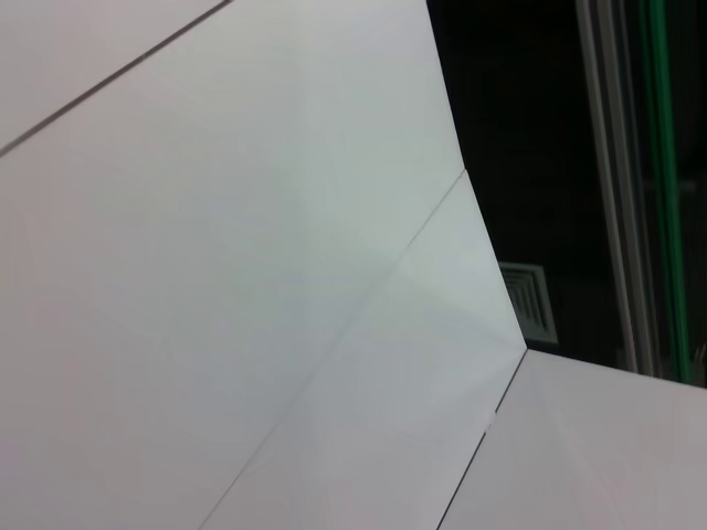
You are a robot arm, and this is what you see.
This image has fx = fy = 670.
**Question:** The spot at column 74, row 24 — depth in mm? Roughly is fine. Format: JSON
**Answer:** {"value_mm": 500}

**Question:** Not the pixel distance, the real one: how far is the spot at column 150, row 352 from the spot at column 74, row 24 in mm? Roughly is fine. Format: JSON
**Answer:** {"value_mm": 274}

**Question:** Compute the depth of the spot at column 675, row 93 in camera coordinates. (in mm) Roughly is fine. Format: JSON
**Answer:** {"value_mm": 1956}

